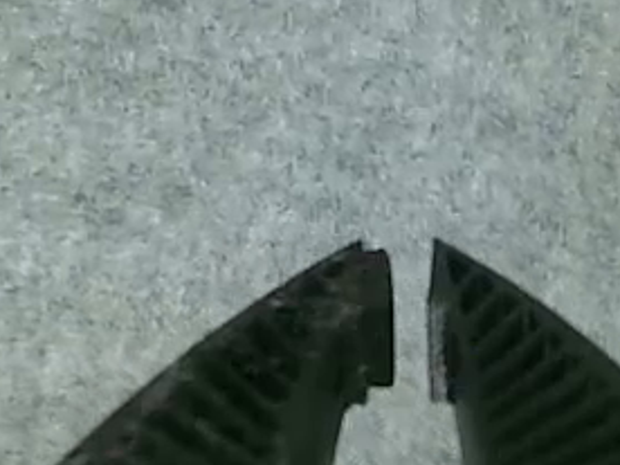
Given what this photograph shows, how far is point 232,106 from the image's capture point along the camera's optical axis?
0.800ft

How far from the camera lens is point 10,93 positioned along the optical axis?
9.24 inches

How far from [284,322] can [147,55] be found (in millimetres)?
133

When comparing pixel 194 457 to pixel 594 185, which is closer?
pixel 194 457

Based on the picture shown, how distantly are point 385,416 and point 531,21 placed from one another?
0.354 ft

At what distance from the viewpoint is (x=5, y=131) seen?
23.6 cm

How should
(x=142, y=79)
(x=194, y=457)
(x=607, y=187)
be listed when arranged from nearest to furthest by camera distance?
(x=194, y=457) < (x=142, y=79) < (x=607, y=187)

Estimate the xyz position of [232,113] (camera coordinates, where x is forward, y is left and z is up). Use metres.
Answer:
(0.244, 0.018, 0.028)

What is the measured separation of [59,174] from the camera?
0.239 meters

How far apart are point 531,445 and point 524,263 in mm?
170

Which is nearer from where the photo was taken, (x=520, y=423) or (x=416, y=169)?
(x=520, y=423)

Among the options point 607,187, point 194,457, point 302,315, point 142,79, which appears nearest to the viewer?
point 194,457

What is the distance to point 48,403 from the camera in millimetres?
245

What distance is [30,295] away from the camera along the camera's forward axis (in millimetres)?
241

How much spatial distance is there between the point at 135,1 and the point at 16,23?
26mm

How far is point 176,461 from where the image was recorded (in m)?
0.099

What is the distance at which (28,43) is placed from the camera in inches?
9.20

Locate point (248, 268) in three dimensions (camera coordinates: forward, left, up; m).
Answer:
(0.250, 0.015, -0.009)

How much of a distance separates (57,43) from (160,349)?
0.074 m

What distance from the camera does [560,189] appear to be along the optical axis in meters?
0.264

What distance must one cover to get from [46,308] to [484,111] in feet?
0.379

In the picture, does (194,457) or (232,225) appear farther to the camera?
(232,225)

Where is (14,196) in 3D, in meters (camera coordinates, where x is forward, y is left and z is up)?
(0.238, 0.066, 0.008)
